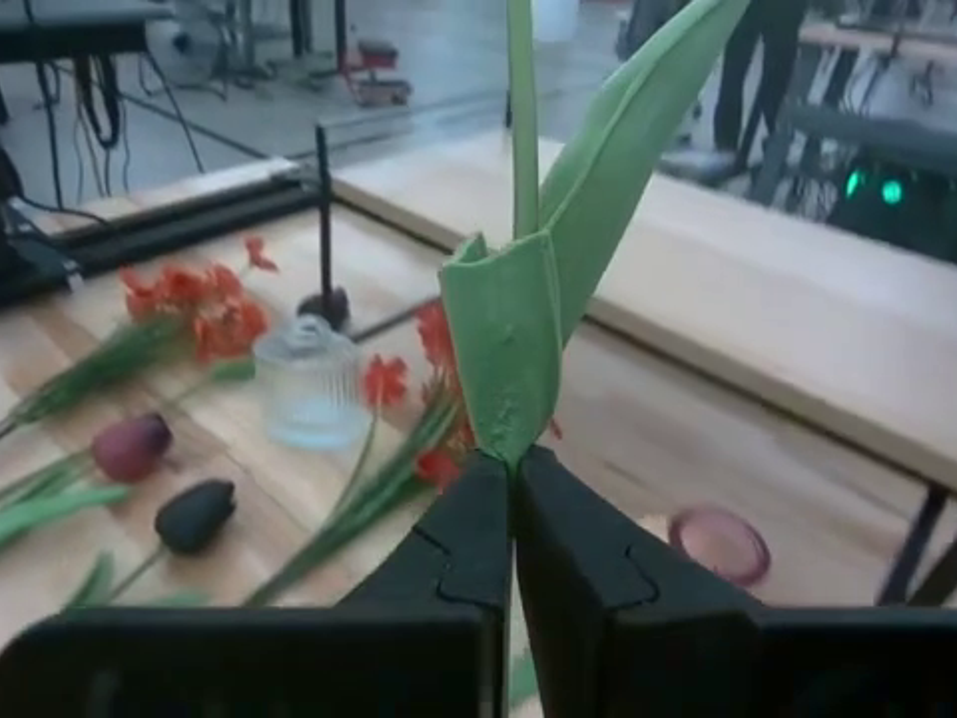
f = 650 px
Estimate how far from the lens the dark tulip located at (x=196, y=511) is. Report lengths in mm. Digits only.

350

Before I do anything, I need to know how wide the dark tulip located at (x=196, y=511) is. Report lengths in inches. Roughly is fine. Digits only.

1

